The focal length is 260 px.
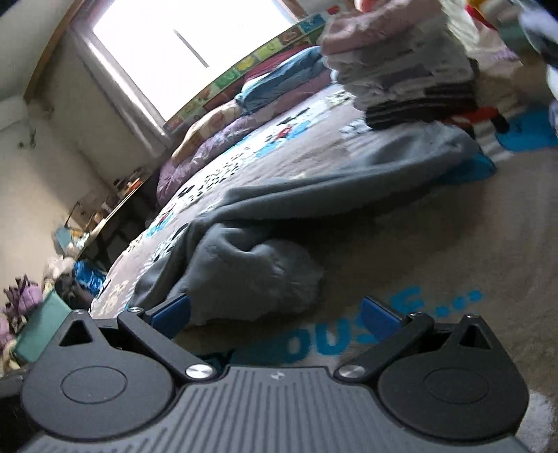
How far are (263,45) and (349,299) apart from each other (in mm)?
1716

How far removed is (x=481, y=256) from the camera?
0.435ft

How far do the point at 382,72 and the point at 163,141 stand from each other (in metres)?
1.810

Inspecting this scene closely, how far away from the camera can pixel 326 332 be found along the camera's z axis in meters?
0.178

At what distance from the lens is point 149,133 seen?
5.489 ft

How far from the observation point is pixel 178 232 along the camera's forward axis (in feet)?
2.241

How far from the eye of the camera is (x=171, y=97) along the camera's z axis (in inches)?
64.96

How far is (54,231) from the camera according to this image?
1.488 meters

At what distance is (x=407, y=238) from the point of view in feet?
0.623

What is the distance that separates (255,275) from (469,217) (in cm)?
16.9

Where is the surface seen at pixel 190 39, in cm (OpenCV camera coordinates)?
(-62.6, -142.7, 140.2)

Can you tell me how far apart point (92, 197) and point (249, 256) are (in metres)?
2.405

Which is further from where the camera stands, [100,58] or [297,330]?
[100,58]

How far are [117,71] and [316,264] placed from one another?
2157 millimetres

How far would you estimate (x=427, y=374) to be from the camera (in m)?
0.050

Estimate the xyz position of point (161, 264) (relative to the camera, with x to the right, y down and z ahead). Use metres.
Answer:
(-0.189, 0.046, 0.397)

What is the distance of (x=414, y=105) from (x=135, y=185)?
186.0 centimetres

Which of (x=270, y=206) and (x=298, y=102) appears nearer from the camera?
(x=270, y=206)

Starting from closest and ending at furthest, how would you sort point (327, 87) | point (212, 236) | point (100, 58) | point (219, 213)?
1. point (212, 236)
2. point (219, 213)
3. point (327, 87)
4. point (100, 58)

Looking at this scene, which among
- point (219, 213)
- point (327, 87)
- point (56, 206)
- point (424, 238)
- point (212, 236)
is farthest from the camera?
point (56, 206)

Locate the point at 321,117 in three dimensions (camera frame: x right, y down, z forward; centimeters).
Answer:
(11.6, -31.0, 61.9)

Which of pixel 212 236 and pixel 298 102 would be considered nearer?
pixel 212 236

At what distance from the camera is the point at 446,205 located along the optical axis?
181 millimetres
